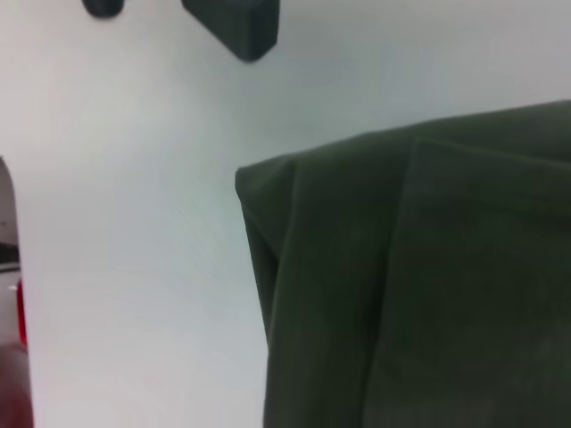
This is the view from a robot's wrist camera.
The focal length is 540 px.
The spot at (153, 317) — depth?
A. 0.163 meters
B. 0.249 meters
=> B.
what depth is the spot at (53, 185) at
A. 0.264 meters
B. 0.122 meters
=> A.
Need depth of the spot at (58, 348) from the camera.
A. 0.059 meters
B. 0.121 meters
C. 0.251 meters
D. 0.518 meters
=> C.
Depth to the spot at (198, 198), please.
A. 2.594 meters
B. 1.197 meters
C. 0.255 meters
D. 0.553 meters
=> C.
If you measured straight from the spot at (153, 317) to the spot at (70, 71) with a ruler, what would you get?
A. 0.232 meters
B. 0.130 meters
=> B.
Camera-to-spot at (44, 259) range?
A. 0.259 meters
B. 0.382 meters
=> A.
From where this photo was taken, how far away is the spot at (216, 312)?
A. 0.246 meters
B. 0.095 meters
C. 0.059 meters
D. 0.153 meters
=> A.
